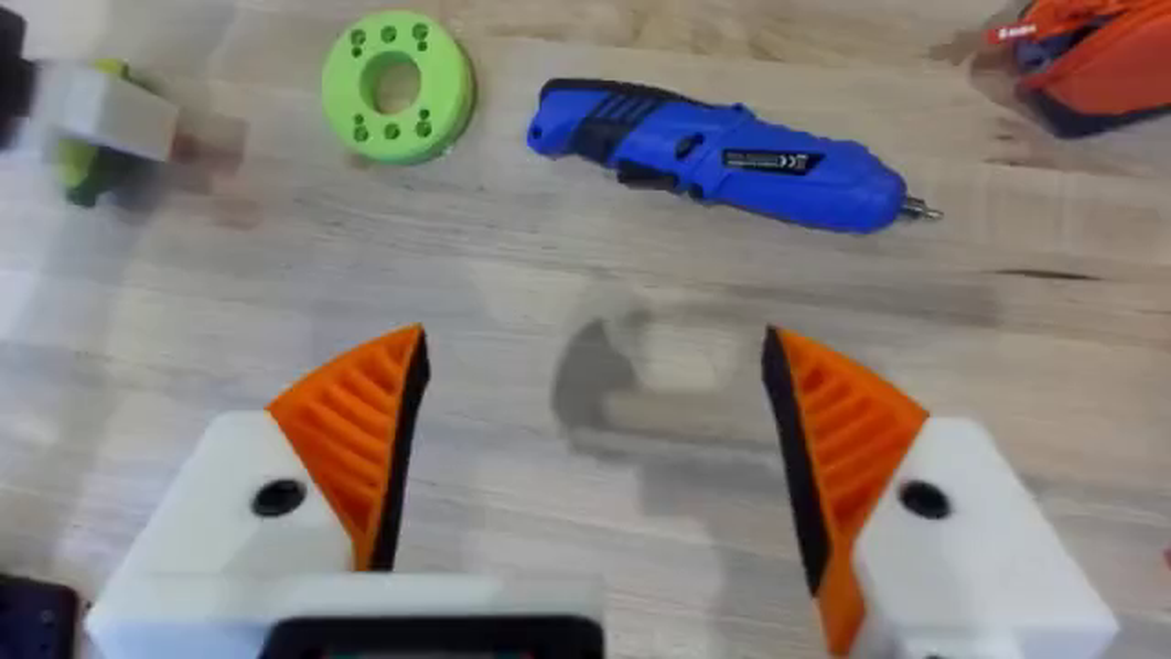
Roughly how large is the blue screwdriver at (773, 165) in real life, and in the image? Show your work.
Physical size ≈ 22.0 cm
Edges: (538, 112), (922, 199)
Size in pixels = √((922 - 538)² + (199 - 112)²) = 394 px
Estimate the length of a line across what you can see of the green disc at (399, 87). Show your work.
Physical size ≈ 8.9 cm
Edges: (322, 87), (472, 87)
Size in pixels = 472 - 322 = 150 px
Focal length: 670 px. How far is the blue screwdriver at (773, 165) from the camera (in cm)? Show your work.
Distance from the camera = focal length · physical size / size in pixels = 670 · 22.0 / 394 = 37.4 cm
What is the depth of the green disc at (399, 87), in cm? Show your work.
Distance from the camera = focal length · physical size / size in pixels = 670 · 8.9 / 150 = 39.8 cm
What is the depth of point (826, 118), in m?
0.382
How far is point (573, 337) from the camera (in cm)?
39.8
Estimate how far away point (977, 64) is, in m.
0.373
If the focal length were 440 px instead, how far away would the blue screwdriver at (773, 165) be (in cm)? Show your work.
Distance from the camera = focal length · physical size / size in pixels = 440 · 22.0 / 394 = 24.6 cm
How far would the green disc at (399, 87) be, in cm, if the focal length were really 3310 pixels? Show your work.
Distance from the camera = focal length · physical size / size in pixels = 3310 · 8.9 / 150 = 196.4 cm
